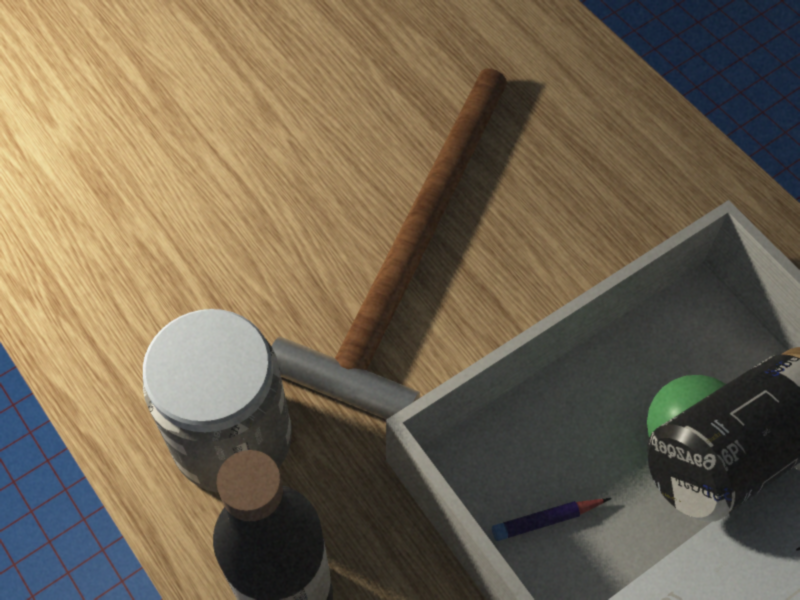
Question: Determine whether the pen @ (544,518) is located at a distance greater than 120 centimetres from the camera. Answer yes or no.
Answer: no

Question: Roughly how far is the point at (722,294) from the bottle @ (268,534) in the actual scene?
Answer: 43.8 centimetres

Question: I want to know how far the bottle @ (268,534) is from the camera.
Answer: I'd estimate 54.8 centimetres.

